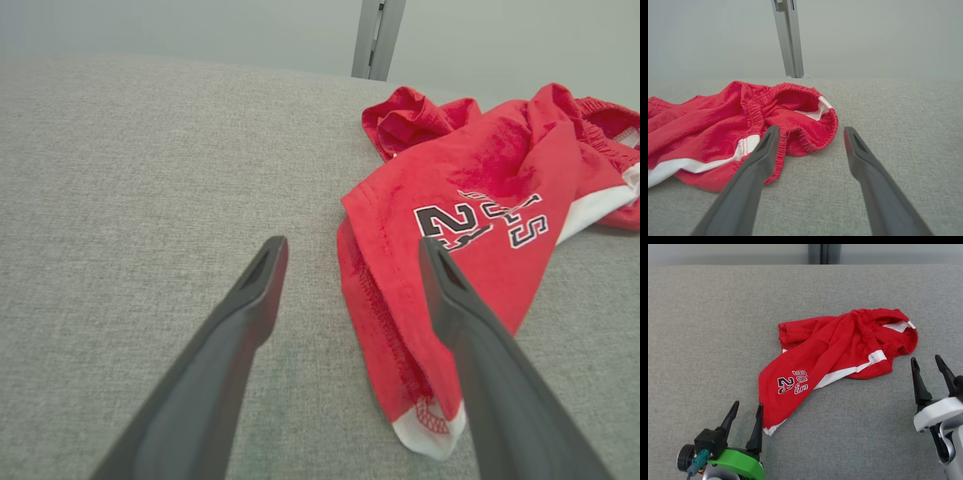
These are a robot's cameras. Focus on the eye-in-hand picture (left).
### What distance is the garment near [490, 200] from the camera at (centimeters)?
I'd say 17.7 centimeters.

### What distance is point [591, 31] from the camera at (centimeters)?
I'd say 59.8 centimeters.

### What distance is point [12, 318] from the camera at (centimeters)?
I'd say 13.8 centimeters.

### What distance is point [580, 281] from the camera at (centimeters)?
I'd say 17.6 centimeters.

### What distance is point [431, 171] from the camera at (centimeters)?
I'd say 18.0 centimeters.

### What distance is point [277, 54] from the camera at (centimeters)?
I'd say 60.0 centimeters.

